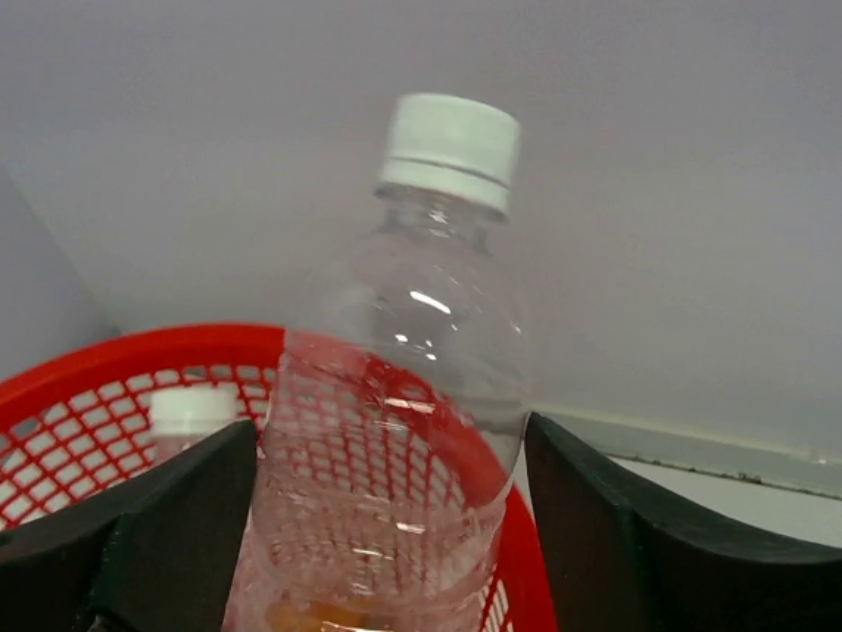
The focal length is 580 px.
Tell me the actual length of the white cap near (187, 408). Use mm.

My estimate is 32 mm.

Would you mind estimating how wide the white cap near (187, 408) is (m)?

Approximately 0.018 m.

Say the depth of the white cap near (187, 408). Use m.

I'd estimate 0.214 m.

